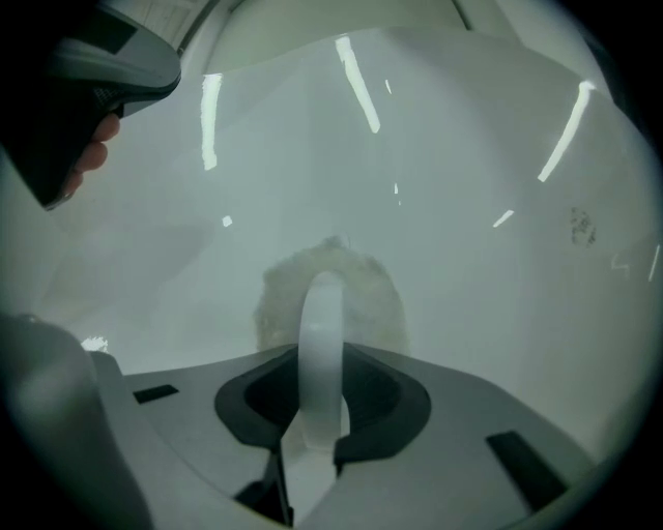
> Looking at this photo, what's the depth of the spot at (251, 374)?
2.3 inches.
